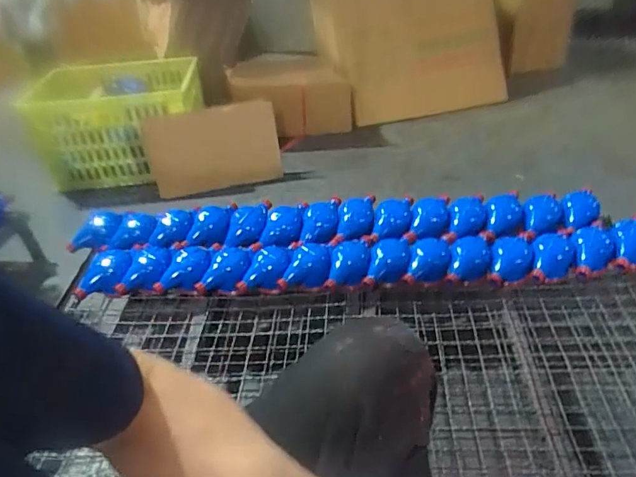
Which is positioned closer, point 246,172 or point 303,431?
point 303,431

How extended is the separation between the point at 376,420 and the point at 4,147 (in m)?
1.770

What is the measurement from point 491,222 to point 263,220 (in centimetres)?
50.5

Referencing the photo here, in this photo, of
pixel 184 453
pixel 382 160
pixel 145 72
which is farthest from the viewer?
pixel 145 72

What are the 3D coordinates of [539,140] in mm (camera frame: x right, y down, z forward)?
(719, -316, 1578)

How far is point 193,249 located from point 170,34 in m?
1.131

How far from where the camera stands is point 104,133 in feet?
5.343

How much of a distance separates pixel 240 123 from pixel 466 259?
88.5 centimetres

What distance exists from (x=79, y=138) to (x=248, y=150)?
1.765ft

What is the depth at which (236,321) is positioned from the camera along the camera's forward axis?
1.019 meters

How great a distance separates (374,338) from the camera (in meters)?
0.453

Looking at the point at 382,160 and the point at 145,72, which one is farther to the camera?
the point at 145,72

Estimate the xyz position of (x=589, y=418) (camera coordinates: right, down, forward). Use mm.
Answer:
(428, 285, 770)

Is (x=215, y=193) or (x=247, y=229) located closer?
(x=247, y=229)

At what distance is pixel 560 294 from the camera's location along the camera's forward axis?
3.123ft

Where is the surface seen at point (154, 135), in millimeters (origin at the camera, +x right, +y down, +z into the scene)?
(-529, -337, 1648)

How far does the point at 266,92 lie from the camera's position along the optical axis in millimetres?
1895

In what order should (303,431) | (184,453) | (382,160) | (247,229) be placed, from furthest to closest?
(382,160) > (247,229) > (303,431) > (184,453)

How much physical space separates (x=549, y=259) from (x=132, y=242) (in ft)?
2.900

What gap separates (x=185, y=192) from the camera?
1.711 metres

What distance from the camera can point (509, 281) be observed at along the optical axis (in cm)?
97.7

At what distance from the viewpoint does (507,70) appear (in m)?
2.012

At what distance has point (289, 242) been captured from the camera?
114.2cm
